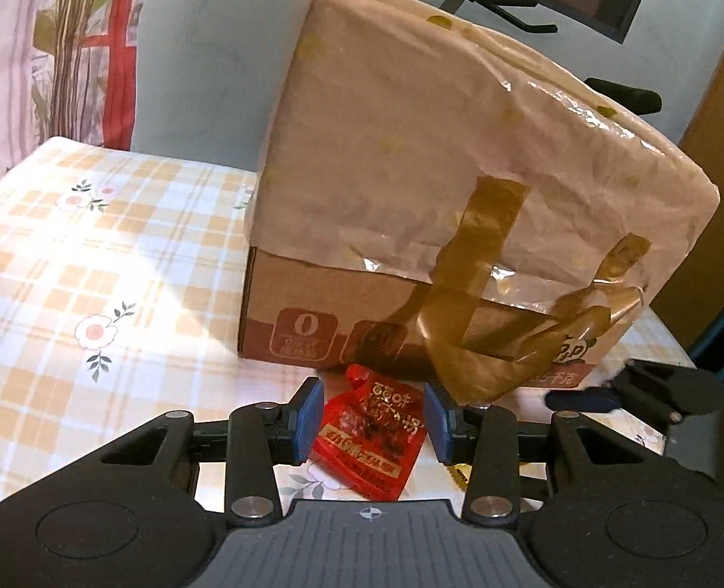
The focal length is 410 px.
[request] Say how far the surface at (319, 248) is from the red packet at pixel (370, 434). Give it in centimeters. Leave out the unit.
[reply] 11.5
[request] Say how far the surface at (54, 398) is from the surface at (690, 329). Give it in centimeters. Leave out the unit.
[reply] 107.4
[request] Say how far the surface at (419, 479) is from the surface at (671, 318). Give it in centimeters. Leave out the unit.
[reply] 84.9
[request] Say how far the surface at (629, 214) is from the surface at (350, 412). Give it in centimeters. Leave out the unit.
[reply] 20.7
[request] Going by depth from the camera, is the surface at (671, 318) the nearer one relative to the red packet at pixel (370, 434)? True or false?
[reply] false
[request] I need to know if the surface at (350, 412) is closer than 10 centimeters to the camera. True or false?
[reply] false
